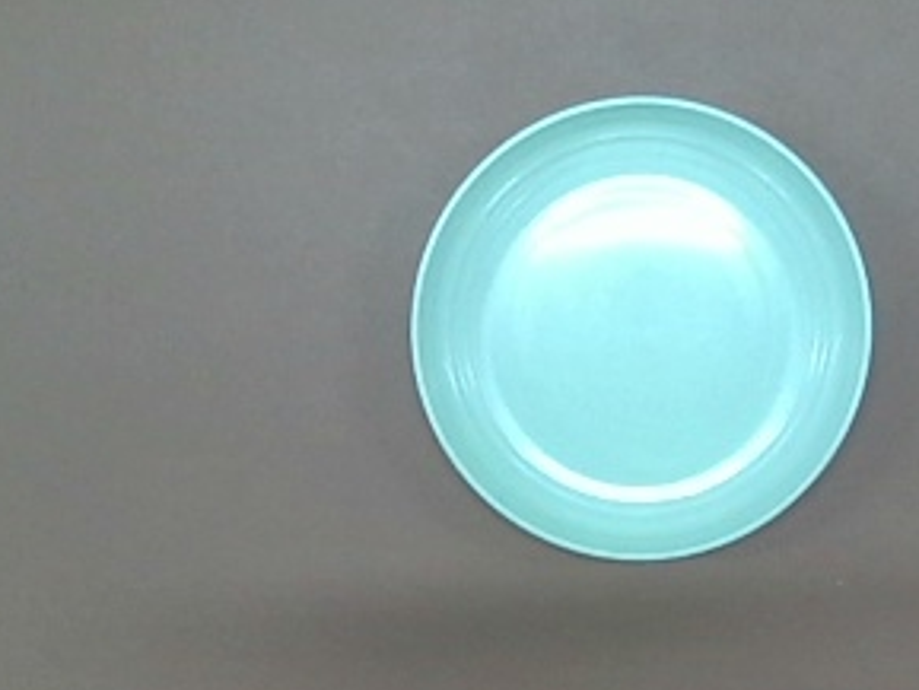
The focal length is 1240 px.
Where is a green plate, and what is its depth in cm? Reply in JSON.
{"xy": [643, 306], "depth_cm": 54.9}
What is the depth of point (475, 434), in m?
0.546
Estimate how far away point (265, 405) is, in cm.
56.1
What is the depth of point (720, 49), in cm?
53.6
